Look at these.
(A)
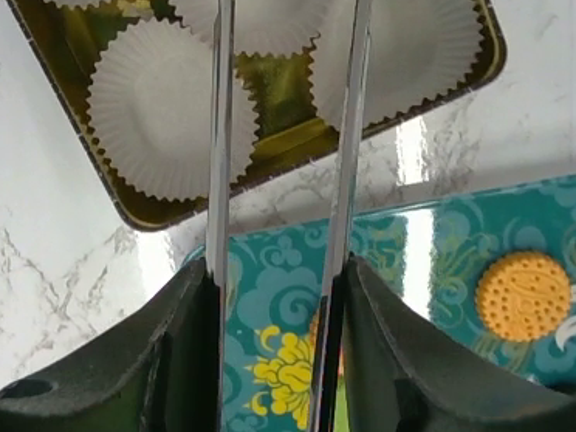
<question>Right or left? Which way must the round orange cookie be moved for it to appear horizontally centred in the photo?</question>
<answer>left</answer>
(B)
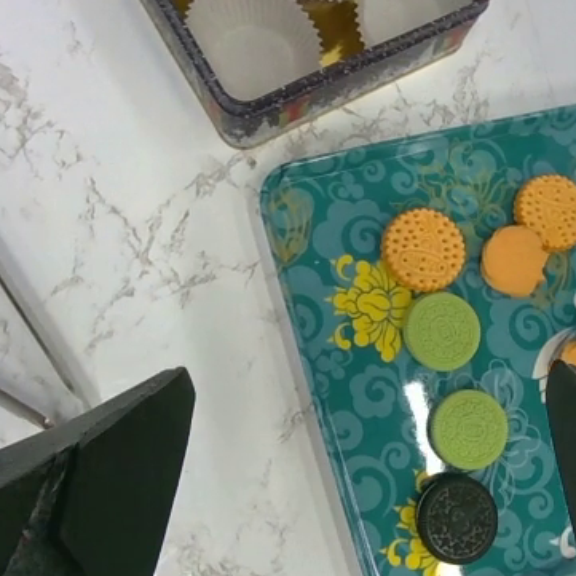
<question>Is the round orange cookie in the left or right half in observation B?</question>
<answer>right</answer>
